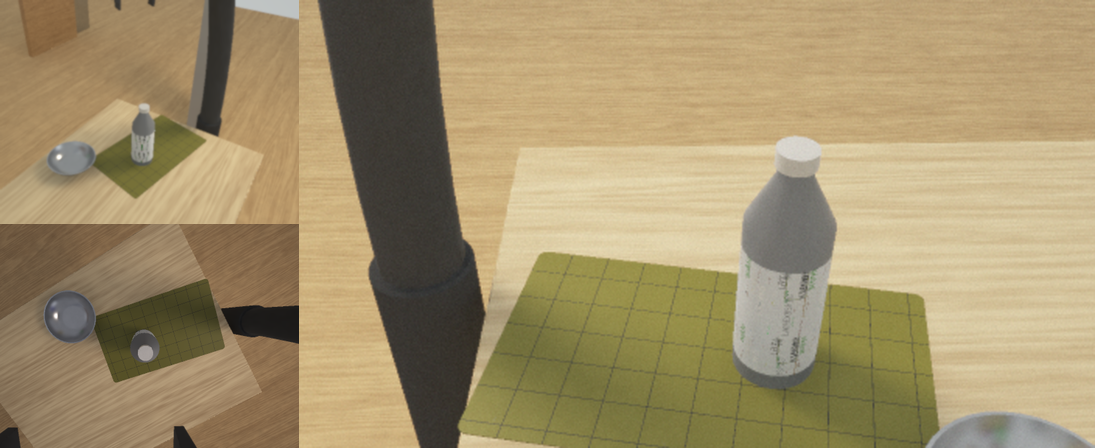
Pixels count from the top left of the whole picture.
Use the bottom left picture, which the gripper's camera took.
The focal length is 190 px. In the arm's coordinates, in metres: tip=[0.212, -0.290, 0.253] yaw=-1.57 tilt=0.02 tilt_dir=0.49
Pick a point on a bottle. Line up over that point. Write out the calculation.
Bottle: at (144, 350)
Going straight down, the gripper lands at: (130, 346)
Offset right in the image ≈ 0.031 m
Offset up in the image ≈ 0.001 m
Image right, in the arm's axes = (cos(yaw), sin(yaw)) = (cos(-1.57), sin(-1.57)) = (0.001, -1.000)
Image up, in the arm's axes = (-sin(yaw), cos(yaw)) = (1.000, 0.001)
Move = offset right × image right + offset up × image up = 0.031 × (0.001, -1.000) + 0.001 × (1.000, 0.001) = (0.001, -0.031) m
Goal = tip + move = (0.212, -0.290) + (0.001, -0.031) = (0.213, -0.321) m
Distance to move = √(0.001² + (-0.031)²) = 0.031 m
Lined up before moving (within 0.02 m)? 0.031 ≥ 0.02, so no
